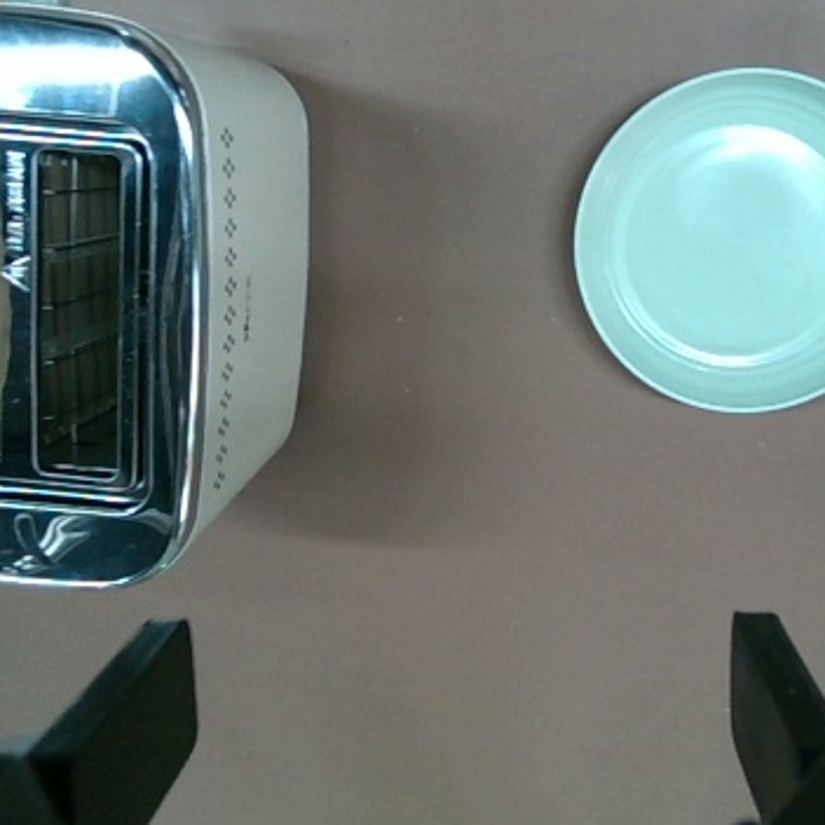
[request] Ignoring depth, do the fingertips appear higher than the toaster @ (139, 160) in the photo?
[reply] no
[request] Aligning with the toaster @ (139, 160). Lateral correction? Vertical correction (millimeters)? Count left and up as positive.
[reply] [146, 98]
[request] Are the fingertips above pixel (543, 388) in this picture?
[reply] no
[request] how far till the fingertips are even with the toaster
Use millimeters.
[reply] 210
